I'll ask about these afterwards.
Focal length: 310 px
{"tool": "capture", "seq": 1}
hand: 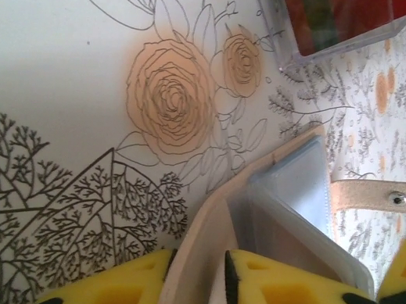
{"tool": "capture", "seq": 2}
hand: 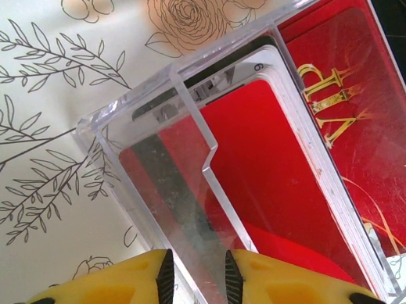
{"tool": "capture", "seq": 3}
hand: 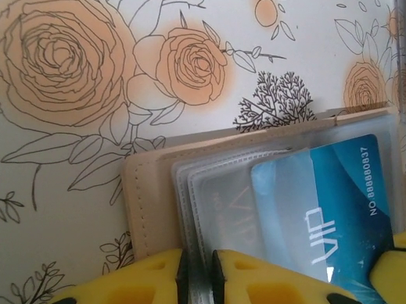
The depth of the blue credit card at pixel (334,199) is 12 cm.
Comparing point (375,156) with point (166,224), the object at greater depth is point (375,156).
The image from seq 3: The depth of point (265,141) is 11 cm.
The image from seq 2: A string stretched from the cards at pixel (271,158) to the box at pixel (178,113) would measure 3 cm.
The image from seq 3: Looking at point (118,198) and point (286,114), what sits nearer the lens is point (118,198).
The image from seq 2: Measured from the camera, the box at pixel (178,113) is 9 cm away.
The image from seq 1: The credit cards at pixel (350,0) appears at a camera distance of 13 cm.
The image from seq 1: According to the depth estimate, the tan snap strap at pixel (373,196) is 19 cm from the camera.
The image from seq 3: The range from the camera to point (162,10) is 10 cm.
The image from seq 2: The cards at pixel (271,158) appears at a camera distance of 9 cm.
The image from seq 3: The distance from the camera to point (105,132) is 9 cm.
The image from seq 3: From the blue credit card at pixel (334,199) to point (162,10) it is 9 cm.
